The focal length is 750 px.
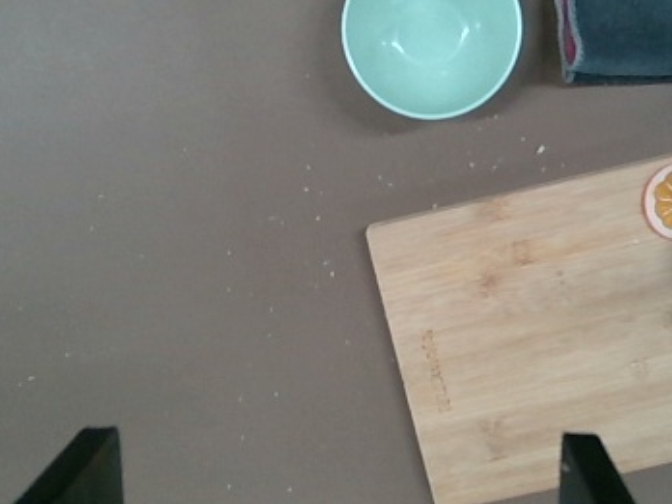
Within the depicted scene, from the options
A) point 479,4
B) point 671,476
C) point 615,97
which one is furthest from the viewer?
point 671,476

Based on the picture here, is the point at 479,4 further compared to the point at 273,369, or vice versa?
the point at 273,369

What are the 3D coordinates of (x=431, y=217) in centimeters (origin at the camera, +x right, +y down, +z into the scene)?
(7.1, -2.6, 55.1)

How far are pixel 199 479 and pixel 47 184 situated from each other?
26.4 centimetres

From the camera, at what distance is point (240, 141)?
1.850 feet

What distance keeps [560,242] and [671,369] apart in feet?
0.436

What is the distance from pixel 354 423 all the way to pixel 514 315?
15.5cm

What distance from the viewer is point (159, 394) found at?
61.9 cm

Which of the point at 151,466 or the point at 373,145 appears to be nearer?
the point at 373,145

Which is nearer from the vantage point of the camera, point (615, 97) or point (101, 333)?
point (615, 97)

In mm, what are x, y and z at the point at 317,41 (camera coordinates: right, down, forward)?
(-13, -155, 541)

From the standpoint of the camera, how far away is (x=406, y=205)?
0.563 m

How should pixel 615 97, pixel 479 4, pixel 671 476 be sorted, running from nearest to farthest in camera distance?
1. pixel 479 4
2. pixel 615 97
3. pixel 671 476

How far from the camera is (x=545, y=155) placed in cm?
54.4

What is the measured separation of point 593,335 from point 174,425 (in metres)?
0.337

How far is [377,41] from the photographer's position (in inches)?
20.33

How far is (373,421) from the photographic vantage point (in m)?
0.607

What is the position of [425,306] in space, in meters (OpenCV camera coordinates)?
(0.068, 0.040, 0.567)

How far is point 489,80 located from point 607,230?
14.8 cm

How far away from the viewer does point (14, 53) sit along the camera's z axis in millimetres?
564

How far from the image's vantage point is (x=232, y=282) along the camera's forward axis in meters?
0.591

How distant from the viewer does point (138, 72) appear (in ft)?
1.833

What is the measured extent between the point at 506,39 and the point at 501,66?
0.019m
